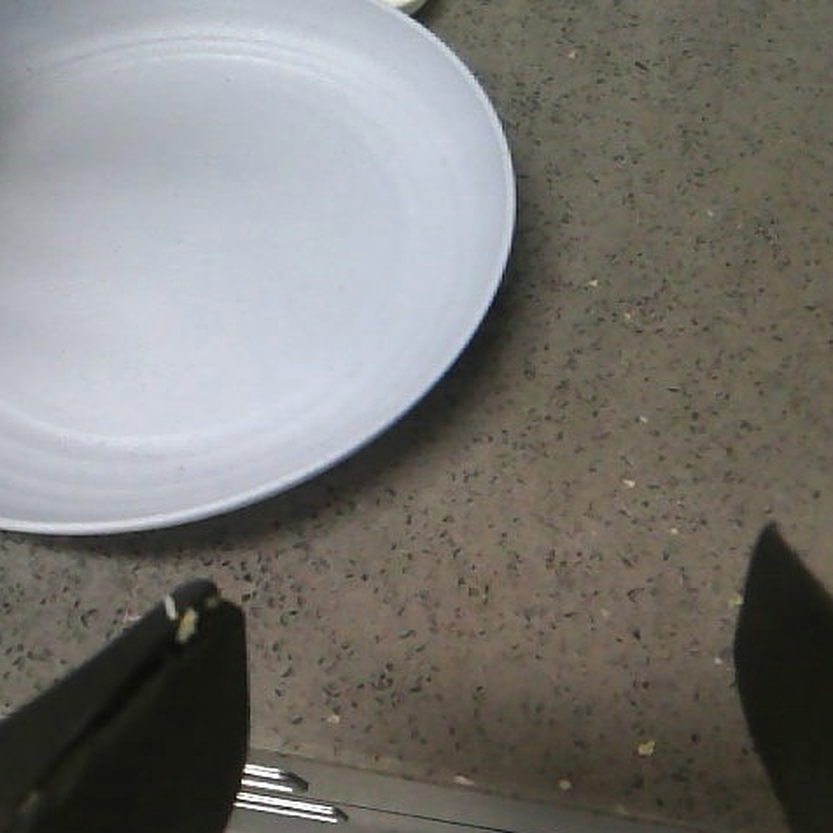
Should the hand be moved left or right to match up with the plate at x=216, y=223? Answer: left
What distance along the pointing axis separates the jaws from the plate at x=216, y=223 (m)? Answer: roughly 0.203 m
